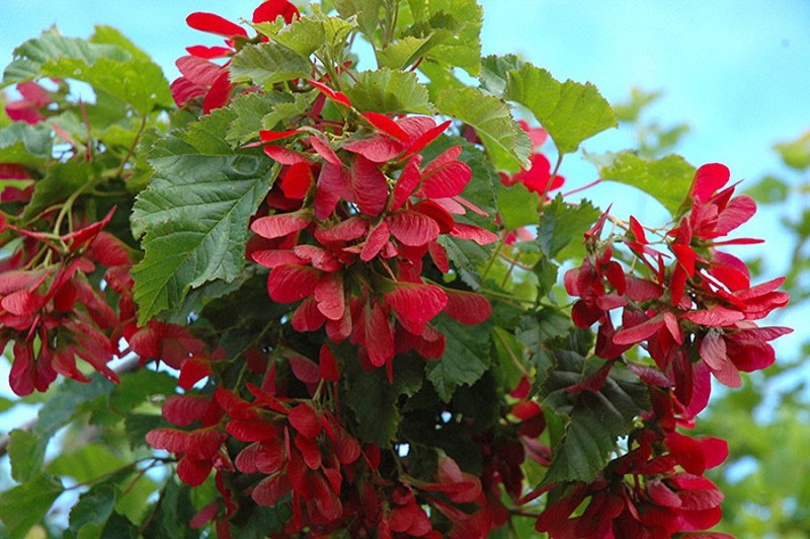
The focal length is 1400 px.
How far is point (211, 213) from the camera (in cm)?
42.0
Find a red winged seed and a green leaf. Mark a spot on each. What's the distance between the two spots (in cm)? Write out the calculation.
Red winged seed: pixel (215, 24), depth ≈ 44.6 cm
Green leaf: pixel (194, 213), depth ≈ 41.9 cm
Difference in the image plane ≈ 6.1 cm
Depth difference = 44.6 − 41.9 = 2.7 cm
Straight-line distance = √(difference in the image plane² + depth difference²) = √(6.1² + 2.7²) = 6.7 cm
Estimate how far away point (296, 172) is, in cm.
39.5
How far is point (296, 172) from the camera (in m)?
0.40
